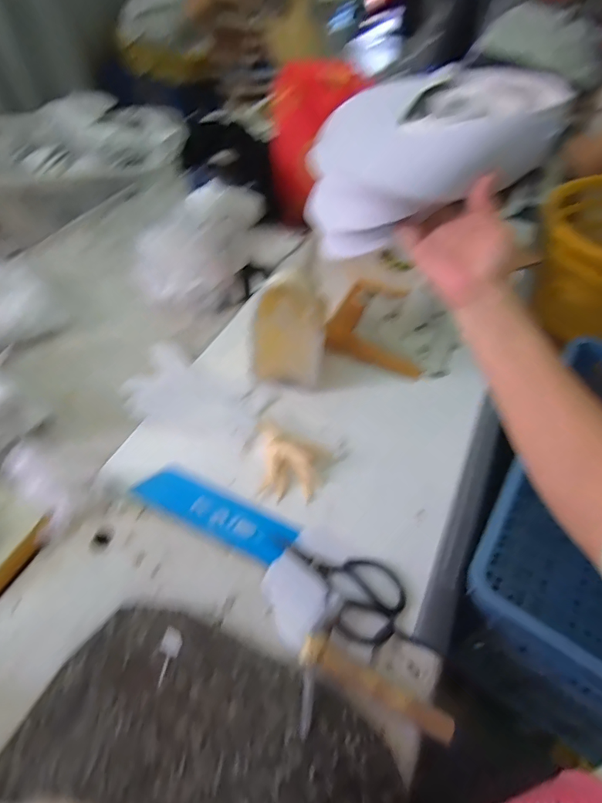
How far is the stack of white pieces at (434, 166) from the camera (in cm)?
36.1
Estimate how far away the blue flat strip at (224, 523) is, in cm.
61.1
